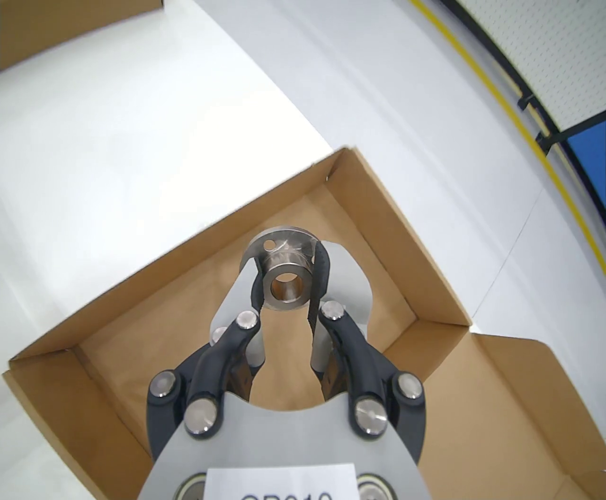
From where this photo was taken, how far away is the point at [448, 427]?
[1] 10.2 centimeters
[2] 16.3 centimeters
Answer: 2
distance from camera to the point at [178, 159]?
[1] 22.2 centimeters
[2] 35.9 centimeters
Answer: 1
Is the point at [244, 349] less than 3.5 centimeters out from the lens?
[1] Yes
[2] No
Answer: 2
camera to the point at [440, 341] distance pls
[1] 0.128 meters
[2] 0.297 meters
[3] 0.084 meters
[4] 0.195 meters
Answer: 4
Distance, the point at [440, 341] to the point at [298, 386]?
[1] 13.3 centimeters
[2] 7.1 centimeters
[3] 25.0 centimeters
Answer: 1
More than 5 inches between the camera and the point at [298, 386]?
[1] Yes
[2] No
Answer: 1
